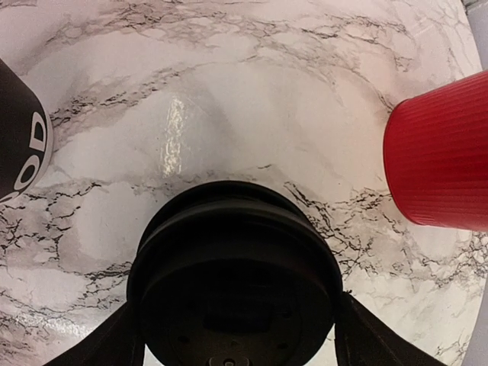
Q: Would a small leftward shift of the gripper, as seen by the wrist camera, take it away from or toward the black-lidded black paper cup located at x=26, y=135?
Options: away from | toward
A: toward
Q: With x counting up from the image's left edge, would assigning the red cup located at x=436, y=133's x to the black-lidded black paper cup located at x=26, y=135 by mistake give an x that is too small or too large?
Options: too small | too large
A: too large
